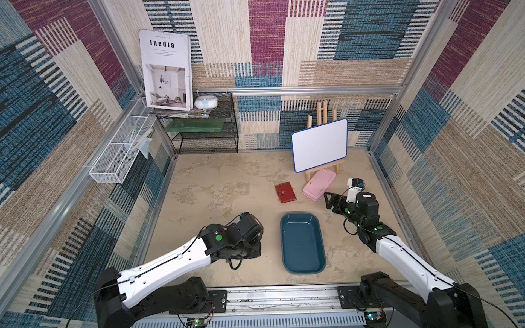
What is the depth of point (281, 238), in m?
0.859
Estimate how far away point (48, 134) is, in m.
0.548
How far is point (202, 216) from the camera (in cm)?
97.3
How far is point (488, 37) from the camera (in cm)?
60.7
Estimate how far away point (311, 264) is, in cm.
81.3
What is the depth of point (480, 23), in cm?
62.9
